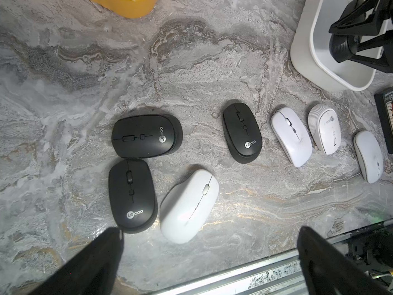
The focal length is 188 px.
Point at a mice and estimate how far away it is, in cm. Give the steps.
Location: (241, 133)
Edges: (234, 103), (250, 162)
Size in the image = sqrt((250 - 234)**2 + (162 - 103)**2) = 61 px
True size ~ 9.7 cm
Depth = focal length * true size / size in the image = 188 * 9.7 / 61 = 29.9 cm
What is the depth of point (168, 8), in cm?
30.0
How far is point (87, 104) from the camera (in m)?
0.263
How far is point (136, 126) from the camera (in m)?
0.259
